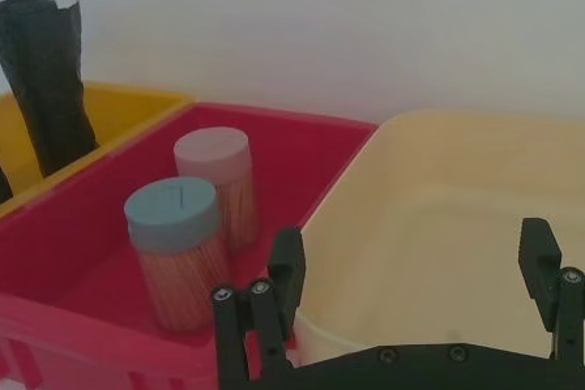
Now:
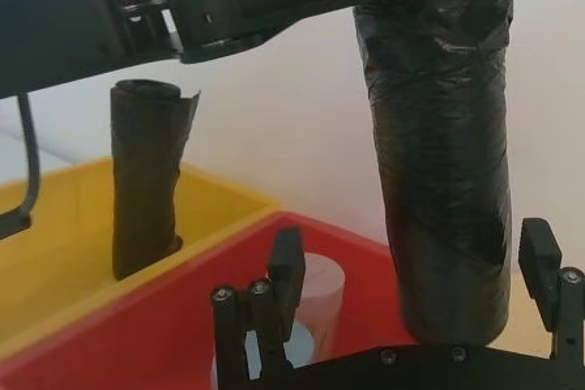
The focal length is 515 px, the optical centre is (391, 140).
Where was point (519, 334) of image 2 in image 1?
[426, 164]
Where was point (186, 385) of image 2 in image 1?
[131, 261]
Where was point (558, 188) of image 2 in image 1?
[437, 25]
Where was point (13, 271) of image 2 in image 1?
out of view
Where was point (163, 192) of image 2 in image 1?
[71, 104]
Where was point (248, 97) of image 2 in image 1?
[139, 3]
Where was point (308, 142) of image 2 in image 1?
[207, 35]
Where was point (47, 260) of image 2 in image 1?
out of view
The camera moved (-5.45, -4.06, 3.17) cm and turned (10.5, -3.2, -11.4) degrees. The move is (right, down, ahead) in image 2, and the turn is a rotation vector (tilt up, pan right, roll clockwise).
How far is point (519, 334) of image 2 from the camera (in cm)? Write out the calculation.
Match in image 1: (426, 164)
Lens distortion: small
Without the rotation = (426, 164) rotated by (-10.5, 3.2, 11.4) degrees = (441, 270)
Parallax in x = 441 - 519 = -78 px
Pixels from centre = 441 - 391 = 50 px
Depth = (focal length * move right - pixels from centre * move ahead) / parallax = (515 * (-5.45) - 50 * 3.17) / (-78) = (-2806.75 - 158.5) / (-78) = -2965.25 / (-78) = 38.0 cm
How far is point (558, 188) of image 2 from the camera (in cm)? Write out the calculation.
Match in image 1: (437, 25)
Lens distortion: small
Without the rotation = (437, 25) rotated by (-10.5, 3.2, 11.4) degrees = (477, 134)
Parallax in x = 477 - 558 = -81 px
Pixels from centre = 477 - 391 = 86 px
Depth = (focal length * move right - pixels from centre * move ahead) / parallax = (515 * (-5.45) - 86 * 3.17) / (-81) = (-2806.75 - 272.62) / (-81) = -3079.37 / (-81) = 38.0 cm
